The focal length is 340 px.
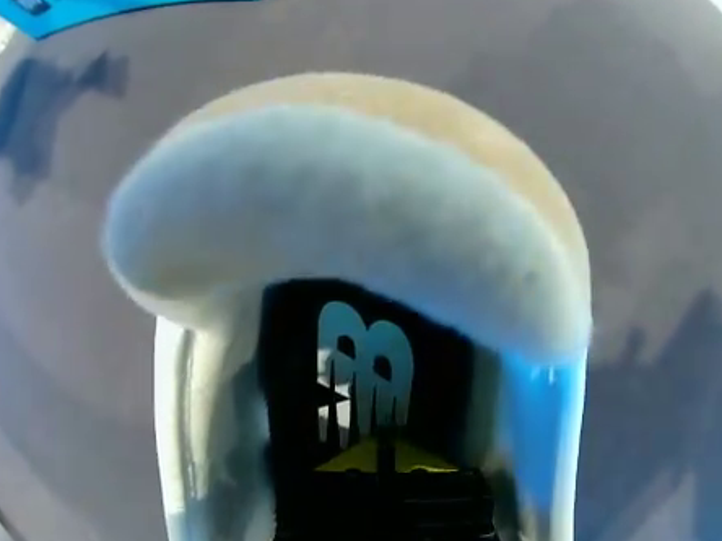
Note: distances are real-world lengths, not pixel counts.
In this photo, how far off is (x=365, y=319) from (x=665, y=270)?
0.511 feet

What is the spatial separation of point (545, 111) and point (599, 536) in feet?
0.78

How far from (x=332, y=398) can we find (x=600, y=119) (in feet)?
0.58

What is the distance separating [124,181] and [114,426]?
13.4cm

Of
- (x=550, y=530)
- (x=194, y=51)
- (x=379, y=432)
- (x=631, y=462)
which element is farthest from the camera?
(x=194, y=51)

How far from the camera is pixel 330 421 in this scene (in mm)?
99

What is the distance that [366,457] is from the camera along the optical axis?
0.08 metres

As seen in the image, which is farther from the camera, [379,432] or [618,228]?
[618,228]

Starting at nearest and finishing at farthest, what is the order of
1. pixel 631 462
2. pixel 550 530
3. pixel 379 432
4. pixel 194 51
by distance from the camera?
pixel 550 530 → pixel 379 432 → pixel 631 462 → pixel 194 51

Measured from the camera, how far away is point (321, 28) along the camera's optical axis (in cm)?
14.4

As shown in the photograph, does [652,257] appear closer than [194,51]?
Yes

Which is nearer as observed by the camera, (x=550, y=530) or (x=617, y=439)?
(x=550, y=530)

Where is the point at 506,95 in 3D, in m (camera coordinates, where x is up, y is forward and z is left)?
(0.084, 0.135, -0.065)

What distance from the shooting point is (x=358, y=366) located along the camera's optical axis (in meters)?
0.10

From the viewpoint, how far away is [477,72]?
0.447 feet

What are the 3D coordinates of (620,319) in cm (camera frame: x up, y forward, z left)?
(-1.9, 12.5, -12.0)

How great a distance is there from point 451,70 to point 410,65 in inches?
0.74

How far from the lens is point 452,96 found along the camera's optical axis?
0.447ft

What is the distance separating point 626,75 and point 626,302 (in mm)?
136

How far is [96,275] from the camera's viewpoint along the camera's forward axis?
14.7 cm

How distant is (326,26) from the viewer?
144 millimetres

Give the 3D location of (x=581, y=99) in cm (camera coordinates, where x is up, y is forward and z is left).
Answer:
(9.1, 13.2, -10.8)

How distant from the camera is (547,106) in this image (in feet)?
0.44
